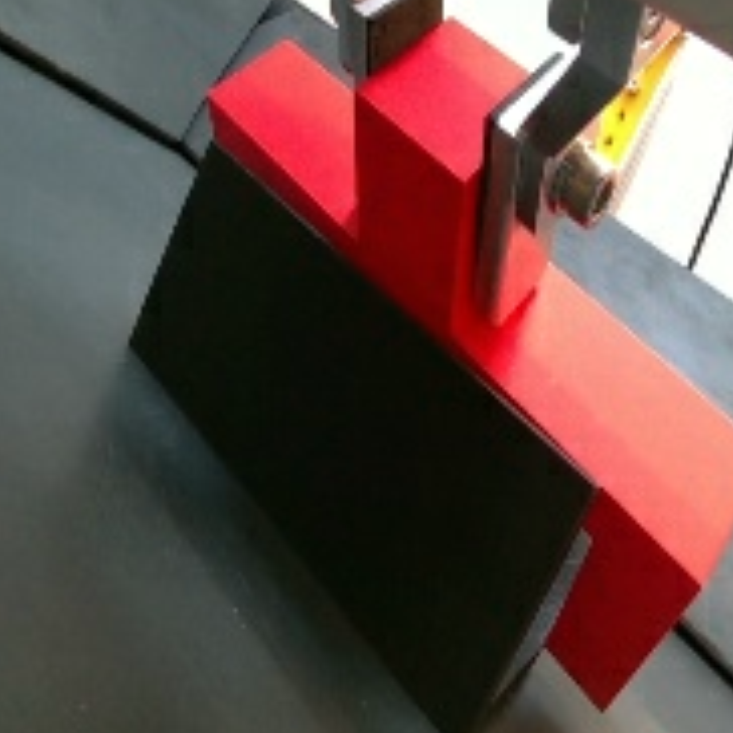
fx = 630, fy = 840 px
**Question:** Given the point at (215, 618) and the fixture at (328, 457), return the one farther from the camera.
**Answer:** Farther: the fixture at (328, 457)

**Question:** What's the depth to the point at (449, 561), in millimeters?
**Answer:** Looks like 130 mm.

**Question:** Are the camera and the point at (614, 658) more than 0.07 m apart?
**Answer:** yes

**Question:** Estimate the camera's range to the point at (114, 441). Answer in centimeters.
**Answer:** The camera is 14 cm from the point at (114, 441).

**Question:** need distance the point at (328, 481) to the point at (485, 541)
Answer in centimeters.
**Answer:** roughly 4 cm

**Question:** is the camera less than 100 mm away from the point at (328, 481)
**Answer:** no

